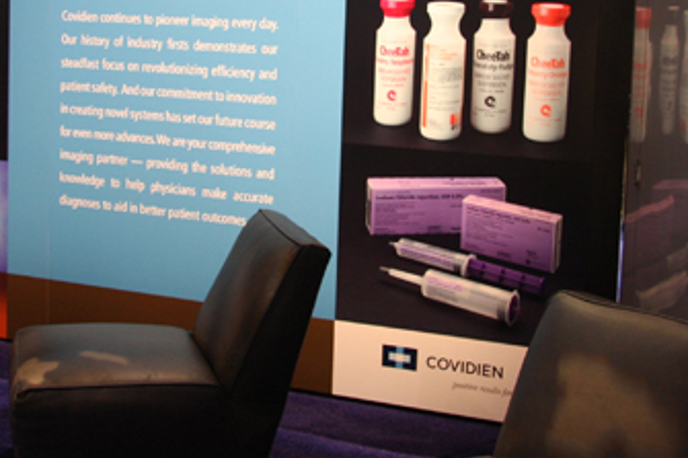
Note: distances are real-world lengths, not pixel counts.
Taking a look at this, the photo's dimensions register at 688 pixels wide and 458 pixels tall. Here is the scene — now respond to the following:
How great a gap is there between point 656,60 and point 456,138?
772 mm

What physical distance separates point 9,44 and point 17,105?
10.1 inches

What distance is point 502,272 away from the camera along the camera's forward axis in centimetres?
357

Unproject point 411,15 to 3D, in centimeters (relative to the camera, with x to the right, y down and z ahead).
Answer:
(24, -75, 351)

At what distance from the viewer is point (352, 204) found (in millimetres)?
3684

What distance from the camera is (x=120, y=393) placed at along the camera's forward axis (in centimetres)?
274

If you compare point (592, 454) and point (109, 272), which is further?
point (109, 272)

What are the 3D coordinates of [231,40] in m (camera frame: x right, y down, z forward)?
(-0.42, -0.71, 3.75)

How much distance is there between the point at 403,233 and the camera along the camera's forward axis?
3652 millimetres

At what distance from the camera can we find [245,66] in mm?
3737

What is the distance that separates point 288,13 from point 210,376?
57.0 inches

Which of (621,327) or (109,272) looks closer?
(621,327)

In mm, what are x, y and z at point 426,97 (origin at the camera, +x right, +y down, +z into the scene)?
(286, -460, 3522)

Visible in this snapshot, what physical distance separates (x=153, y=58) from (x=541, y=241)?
5.32 ft

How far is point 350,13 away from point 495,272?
1047 millimetres

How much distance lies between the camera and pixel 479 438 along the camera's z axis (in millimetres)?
3606

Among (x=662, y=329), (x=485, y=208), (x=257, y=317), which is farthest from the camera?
(x=485, y=208)

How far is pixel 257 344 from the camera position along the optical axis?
2.78 metres

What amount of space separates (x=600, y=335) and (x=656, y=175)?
3.09 ft

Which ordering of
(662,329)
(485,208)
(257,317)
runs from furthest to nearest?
(485,208) > (257,317) > (662,329)

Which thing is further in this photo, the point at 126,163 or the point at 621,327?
the point at 126,163

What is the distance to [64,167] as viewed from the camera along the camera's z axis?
407 centimetres

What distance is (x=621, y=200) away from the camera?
3.43m
